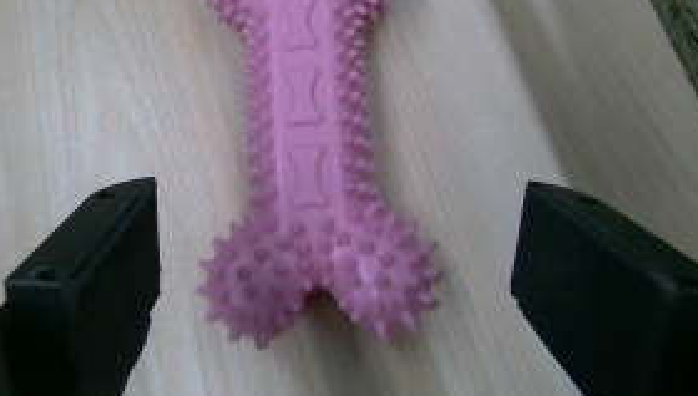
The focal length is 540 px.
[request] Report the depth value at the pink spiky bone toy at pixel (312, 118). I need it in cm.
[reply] Around 13.6 cm.
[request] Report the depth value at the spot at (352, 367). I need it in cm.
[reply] Around 14.9 cm.
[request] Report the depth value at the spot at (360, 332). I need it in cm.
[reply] Around 15.1 cm.
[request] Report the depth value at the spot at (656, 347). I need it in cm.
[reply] Around 7.1 cm.
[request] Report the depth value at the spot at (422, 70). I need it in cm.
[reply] Around 16.5 cm.
